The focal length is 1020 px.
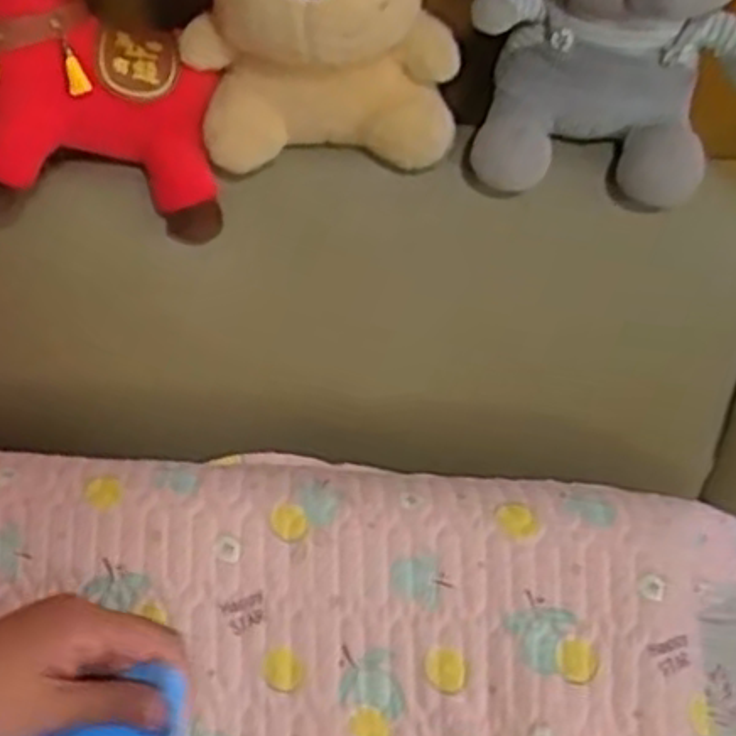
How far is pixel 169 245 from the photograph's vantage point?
30.34 inches

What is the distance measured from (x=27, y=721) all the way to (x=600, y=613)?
0.419m

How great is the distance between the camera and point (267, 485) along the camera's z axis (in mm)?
737

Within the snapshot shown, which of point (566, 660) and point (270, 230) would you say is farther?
point (270, 230)

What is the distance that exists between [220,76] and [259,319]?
7.31 inches

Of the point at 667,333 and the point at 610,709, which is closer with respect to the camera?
the point at 610,709

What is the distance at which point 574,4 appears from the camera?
67.9 cm

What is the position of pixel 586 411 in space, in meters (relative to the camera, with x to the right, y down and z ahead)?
(0.169, 0.035, 0.820)

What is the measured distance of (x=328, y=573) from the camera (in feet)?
2.304

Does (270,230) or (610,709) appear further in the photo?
(270,230)

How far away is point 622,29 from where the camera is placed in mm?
685

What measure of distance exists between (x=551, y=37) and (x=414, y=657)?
1.380 feet

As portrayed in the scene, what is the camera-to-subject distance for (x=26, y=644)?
0.429m

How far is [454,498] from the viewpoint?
0.738 m

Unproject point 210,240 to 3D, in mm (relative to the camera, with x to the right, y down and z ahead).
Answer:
(-117, -94, 748)

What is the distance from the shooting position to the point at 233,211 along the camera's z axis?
2.486 feet

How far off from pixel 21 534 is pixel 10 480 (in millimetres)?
45

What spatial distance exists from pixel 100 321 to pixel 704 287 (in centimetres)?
46.0

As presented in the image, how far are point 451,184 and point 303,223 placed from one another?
11.1cm

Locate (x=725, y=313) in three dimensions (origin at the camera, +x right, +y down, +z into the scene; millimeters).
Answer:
(263, -39, 799)

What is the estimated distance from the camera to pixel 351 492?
28.90 inches
